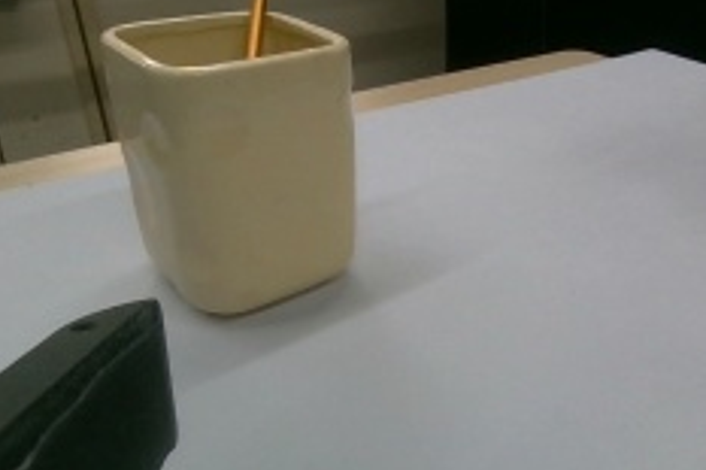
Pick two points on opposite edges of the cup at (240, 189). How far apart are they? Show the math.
Actual size ≈ 13.6 cm
Endpoints: (223, 13), (252, 309)
Size in the image = √((252 − 223)² + (309 − 13)²) = 297 px
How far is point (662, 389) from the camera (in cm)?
26.0
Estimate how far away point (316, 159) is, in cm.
27.1
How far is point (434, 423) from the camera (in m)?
0.24
